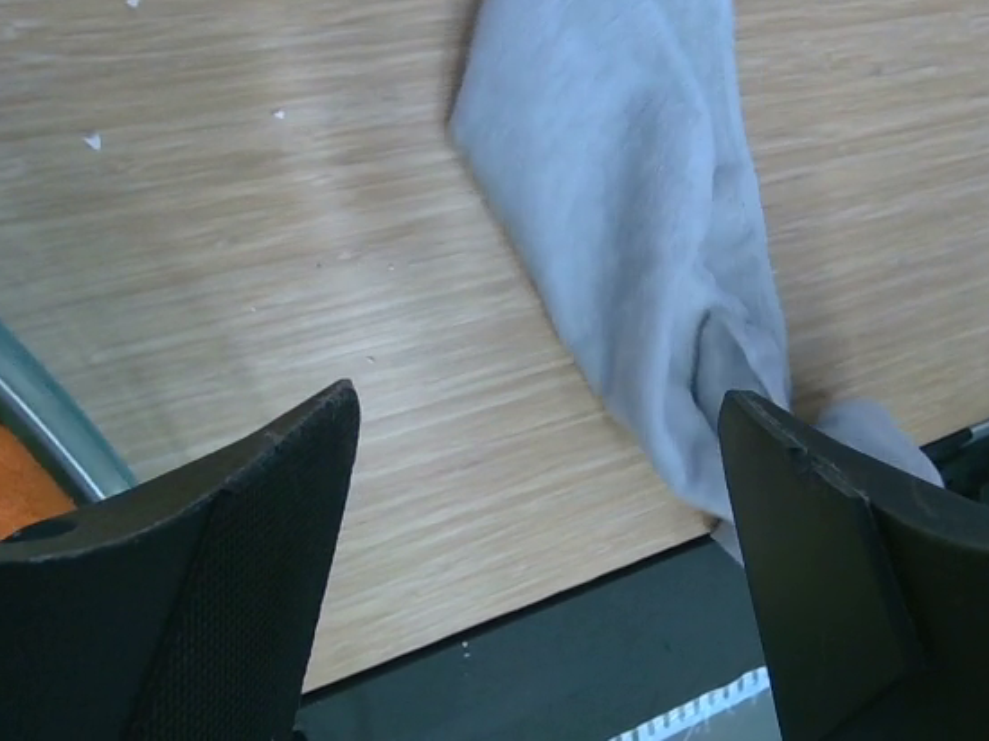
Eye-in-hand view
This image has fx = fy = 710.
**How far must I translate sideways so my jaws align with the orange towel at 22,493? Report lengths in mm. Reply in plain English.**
The TCP must translate sideways to align with the orange towel at 22,493, by 185 millimeters to the left.

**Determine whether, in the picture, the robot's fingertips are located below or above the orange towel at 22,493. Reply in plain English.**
In the picture, the robot's fingertips are above the orange towel at 22,493.

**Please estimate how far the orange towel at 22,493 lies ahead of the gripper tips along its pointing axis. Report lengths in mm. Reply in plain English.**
Along the gripper's pointing direction, the orange towel at 22,493 lies ahead of the fingertips by 28 millimeters.

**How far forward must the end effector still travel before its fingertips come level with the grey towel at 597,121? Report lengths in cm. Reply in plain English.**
Projected onto the approach axis, the distance from the fingertips to the grey towel at 597,121 comes to 18.8 centimeters.

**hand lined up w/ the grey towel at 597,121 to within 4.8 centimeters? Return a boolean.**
false

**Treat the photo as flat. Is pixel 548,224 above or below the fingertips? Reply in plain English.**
In the photo, pixel 548,224 is above the fingertips.

